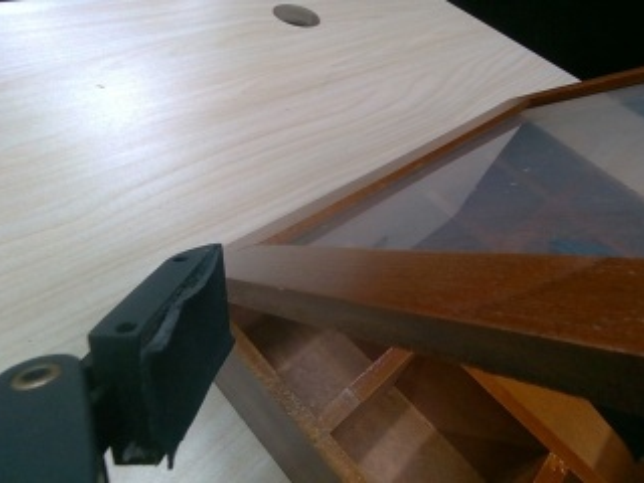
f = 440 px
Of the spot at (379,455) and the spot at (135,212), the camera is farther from the spot at (135,212).
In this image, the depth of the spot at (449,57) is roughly 46.9 centimeters.
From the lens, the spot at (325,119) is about 34.2 centimeters away.
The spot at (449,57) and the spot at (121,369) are 48.9 centimeters apart.
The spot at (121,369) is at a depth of 6.6 centimeters.
